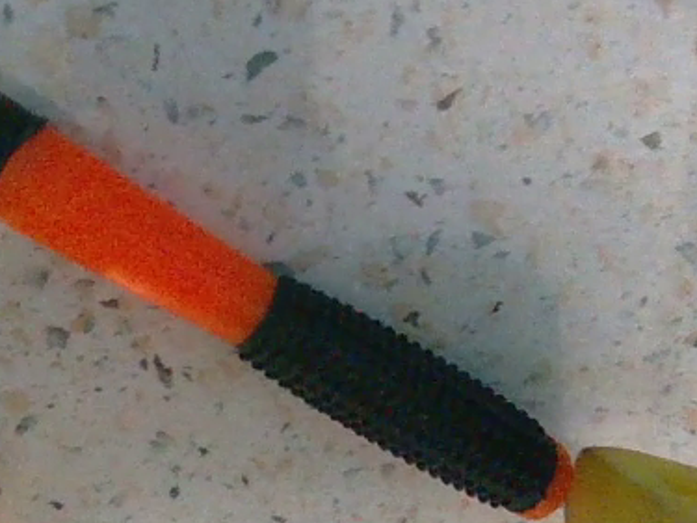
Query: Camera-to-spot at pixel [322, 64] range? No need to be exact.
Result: Around 3 inches.
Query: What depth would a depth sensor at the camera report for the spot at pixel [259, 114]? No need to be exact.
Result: 3 inches or so.
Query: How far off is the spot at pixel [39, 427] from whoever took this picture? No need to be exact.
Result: I'd estimate 4 inches.
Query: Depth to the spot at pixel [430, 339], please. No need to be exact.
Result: It's roughly 4 inches from the lens.
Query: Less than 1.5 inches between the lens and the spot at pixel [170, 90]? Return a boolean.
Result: false
